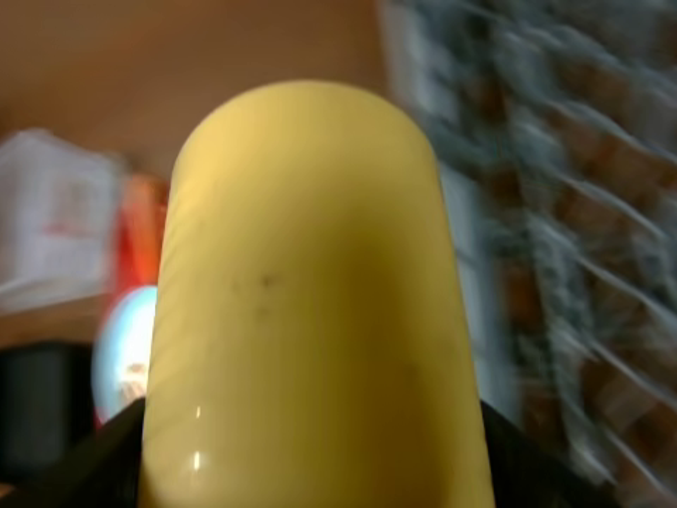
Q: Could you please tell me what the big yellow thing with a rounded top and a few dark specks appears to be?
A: A smooth cylindrical object, exact identity unclear
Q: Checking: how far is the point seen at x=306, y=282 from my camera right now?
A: 7.0 cm
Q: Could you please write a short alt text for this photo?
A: A smooth, rounded object fills the foreground, with blurry items and a wire-like mesh on a brown surface behind it.
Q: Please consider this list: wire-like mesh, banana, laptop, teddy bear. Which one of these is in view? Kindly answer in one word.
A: Mesh
